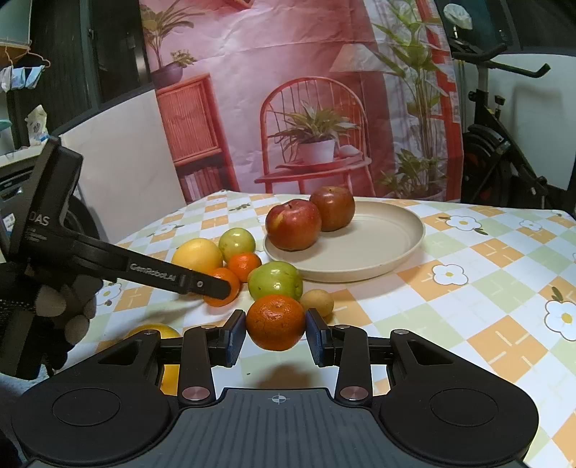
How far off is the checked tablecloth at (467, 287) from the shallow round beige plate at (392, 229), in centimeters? roughly 13.9 cm
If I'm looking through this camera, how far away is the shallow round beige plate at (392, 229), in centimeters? 32.4 cm from the camera.
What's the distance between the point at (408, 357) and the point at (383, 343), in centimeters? I'd say 1.7 cm.
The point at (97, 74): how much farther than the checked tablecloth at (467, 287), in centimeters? Roughly 80.8 cm.
